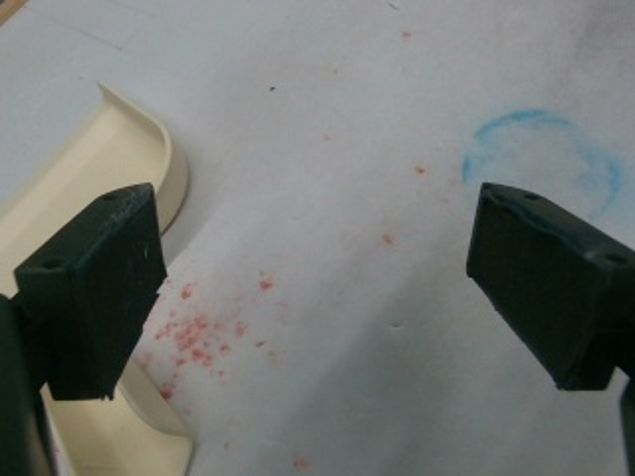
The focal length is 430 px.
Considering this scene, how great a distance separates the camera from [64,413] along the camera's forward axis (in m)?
0.145

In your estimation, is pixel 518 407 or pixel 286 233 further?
pixel 286 233

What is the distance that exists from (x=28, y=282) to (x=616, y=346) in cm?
9.9

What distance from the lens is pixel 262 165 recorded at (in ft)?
0.590

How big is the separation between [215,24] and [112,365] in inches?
8.38

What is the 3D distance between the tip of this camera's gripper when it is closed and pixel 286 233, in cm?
5.5

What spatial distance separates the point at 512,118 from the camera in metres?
0.156

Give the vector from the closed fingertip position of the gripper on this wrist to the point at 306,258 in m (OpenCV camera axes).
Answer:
(-0.003, 0.012, 0.047)

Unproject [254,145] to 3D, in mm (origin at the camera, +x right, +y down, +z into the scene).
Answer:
(-27, -40, 186)

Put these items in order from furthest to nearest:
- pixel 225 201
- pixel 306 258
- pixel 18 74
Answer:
1. pixel 18 74
2. pixel 225 201
3. pixel 306 258

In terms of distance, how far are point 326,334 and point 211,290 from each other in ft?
0.158

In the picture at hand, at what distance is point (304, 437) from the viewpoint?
0.128 metres

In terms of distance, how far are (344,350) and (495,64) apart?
0.403ft

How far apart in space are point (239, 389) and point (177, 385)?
24mm

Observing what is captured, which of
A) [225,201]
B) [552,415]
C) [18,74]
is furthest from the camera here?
[18,74]

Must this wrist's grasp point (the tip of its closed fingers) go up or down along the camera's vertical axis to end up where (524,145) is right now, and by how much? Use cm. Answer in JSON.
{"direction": "up", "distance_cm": 2.7}

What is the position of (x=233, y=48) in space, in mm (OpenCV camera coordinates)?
(-44, -99, 222)

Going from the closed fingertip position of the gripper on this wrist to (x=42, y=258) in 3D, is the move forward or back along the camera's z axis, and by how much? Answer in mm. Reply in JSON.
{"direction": "back", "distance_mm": 36}

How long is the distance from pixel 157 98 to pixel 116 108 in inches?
0.85

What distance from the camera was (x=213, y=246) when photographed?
6.63 inches

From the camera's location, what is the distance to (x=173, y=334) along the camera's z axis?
156mm

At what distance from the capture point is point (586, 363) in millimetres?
76

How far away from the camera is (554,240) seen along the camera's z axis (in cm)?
7.9

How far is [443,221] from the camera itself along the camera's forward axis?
0.146m

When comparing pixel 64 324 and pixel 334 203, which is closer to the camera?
pixel 64 324

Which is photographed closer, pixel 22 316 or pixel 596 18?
pixel 22 316

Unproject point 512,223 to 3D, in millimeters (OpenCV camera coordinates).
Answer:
(40, -3, 90)
